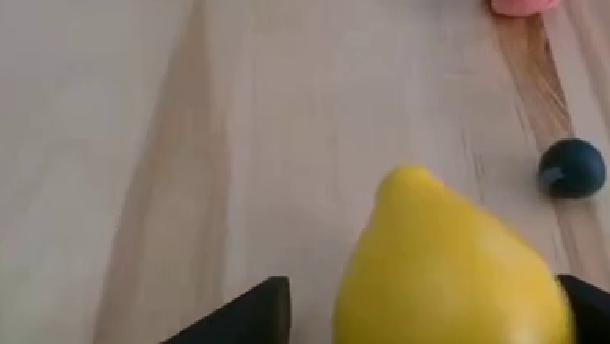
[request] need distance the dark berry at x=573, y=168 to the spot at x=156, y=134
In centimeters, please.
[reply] My estimate is 11.1 cm.
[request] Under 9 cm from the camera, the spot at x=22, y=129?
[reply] No.
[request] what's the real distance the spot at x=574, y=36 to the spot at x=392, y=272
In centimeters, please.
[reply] My estimate is 11.1 cm.
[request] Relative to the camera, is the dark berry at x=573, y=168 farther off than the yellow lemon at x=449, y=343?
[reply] Yes.
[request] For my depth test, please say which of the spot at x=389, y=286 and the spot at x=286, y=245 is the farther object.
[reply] The spot at x=286, y=245, I'd say.
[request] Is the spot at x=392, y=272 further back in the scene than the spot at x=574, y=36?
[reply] No.
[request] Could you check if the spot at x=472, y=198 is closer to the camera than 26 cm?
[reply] Yes.
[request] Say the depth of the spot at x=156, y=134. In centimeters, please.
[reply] Around 15.0 cm.
